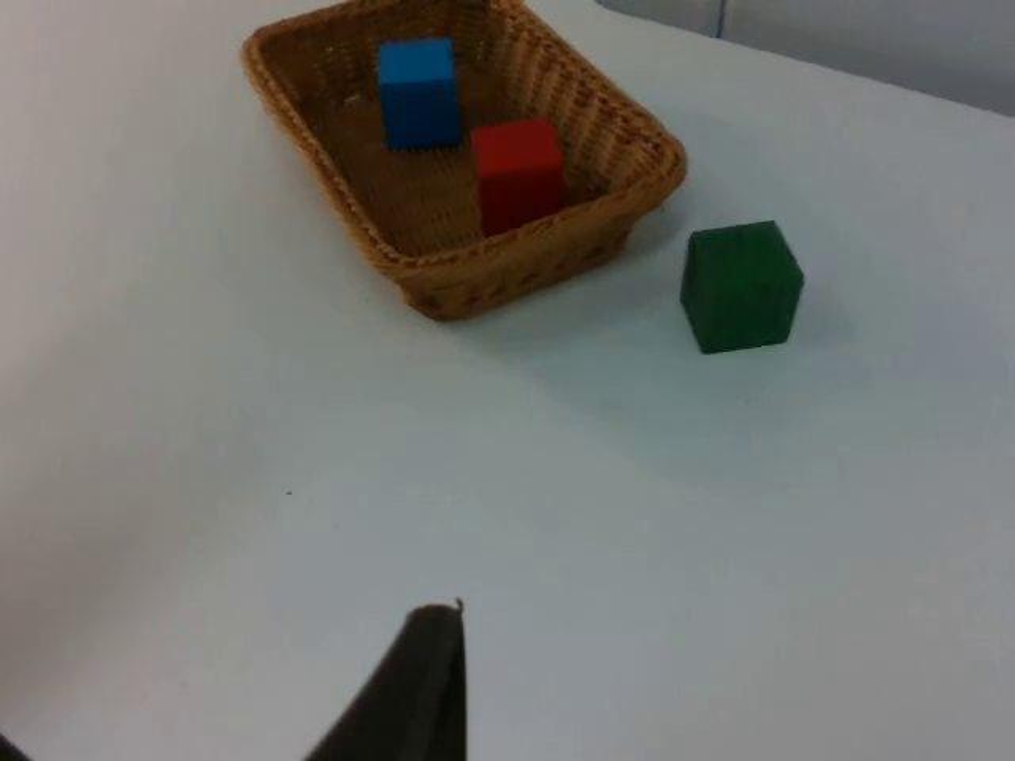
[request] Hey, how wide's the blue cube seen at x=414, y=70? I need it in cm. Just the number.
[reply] 4.9
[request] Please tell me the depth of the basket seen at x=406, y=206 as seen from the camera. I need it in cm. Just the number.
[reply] 62.5
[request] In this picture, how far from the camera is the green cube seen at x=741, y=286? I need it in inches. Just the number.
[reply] 19.8
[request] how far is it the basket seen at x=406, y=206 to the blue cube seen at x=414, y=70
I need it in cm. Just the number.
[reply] 9.0
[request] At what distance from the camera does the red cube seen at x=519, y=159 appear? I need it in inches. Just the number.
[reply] 22.3
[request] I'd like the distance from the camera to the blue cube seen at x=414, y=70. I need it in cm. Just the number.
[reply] 63.2
